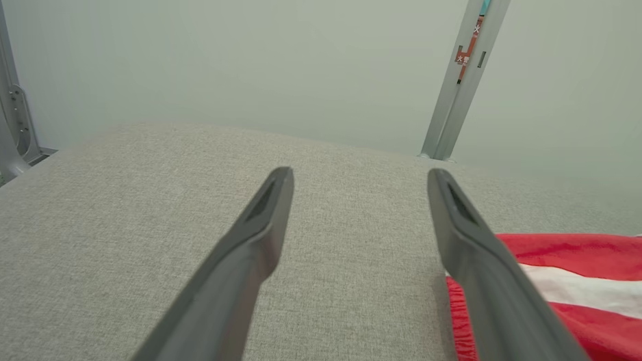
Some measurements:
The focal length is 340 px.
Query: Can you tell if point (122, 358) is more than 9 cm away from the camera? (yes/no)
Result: yes
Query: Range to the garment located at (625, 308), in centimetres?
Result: 21.6 cm
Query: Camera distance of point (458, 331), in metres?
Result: 0.226 m
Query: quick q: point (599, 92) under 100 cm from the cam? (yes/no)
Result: yes
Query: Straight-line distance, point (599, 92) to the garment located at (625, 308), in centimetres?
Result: 69.3 cm
